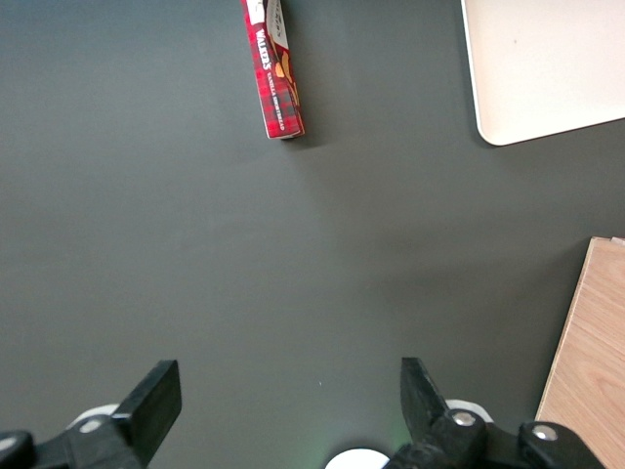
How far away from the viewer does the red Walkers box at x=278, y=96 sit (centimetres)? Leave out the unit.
48.4
